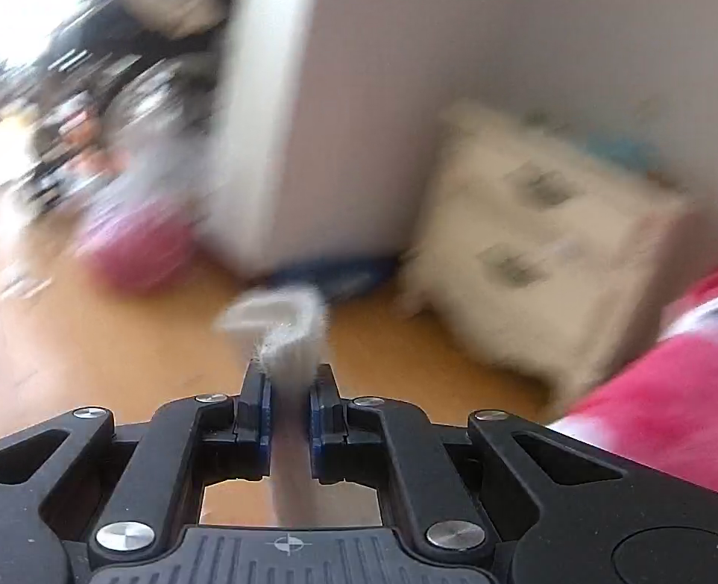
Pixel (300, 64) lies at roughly 1092 mm from the camera.
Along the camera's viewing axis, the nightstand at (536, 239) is 1122 mm out.
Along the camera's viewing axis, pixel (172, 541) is 63 mm out.
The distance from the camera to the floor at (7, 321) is 999 mm.
